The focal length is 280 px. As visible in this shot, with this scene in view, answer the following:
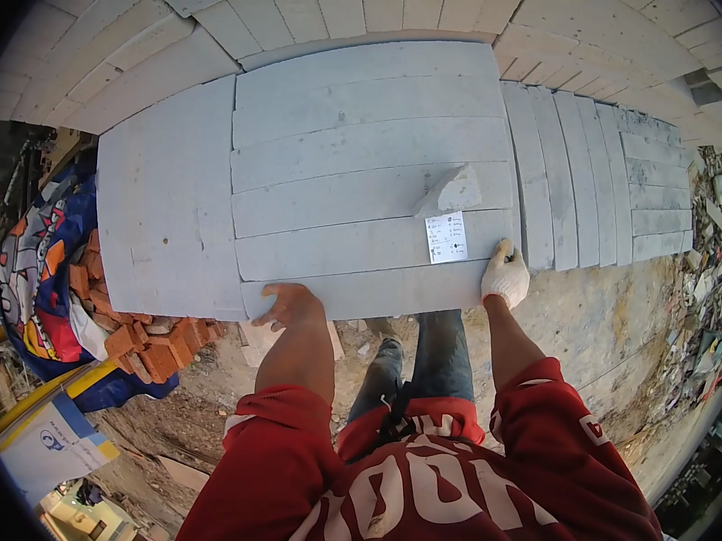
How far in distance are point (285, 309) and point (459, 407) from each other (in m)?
0.415

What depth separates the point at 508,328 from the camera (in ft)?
1.304

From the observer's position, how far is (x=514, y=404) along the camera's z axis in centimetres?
25.0

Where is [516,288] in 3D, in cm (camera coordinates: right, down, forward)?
(31.2, 3.9, 49.7)

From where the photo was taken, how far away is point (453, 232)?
0.524 m

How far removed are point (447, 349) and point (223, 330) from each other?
4.674 feet

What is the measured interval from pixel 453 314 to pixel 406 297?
21.4cm

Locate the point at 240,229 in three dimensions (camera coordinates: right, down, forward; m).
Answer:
(-0.271, -0.088, 0.575)

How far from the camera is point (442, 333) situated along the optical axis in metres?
0.664

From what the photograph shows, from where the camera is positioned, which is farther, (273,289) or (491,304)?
(273,289)

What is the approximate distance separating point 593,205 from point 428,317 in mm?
678

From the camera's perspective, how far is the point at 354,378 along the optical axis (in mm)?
1509

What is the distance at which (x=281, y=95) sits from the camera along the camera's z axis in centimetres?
49.7

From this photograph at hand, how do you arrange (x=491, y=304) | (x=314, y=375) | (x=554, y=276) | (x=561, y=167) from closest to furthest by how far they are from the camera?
(x=314, y=375) → (x=491, y=304) → (x=561, y=167) → (x=554, y=276)

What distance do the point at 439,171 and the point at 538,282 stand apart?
3.777 feet

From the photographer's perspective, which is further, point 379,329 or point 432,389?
point 379,329

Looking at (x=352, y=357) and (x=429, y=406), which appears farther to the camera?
(x=352, y=357)

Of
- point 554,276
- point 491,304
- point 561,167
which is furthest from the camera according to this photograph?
point 554,276

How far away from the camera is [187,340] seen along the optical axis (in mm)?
1324

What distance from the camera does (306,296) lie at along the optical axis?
22.00 inches

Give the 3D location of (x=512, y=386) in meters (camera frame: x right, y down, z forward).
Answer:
(0.181, 0.143, 0.279)

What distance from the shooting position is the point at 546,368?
0.280 meters

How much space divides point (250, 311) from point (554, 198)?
0.903m
